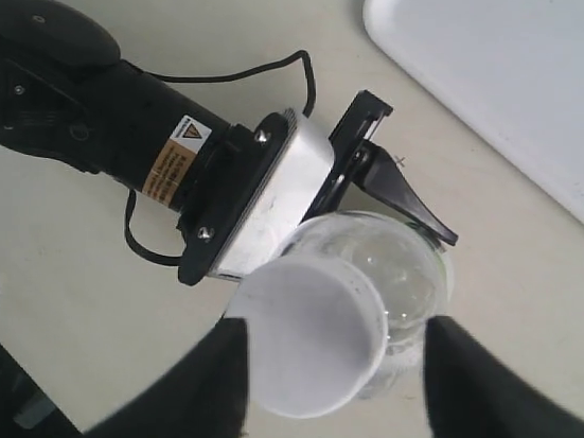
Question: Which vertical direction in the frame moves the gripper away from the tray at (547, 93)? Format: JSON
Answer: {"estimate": "down"}

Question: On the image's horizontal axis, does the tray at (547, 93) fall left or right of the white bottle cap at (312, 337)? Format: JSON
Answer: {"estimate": "right"}

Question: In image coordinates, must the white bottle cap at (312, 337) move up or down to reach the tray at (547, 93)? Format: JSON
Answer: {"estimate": "up"}

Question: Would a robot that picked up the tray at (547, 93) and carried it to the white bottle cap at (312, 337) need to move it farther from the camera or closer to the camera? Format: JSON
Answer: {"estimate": "closer"}

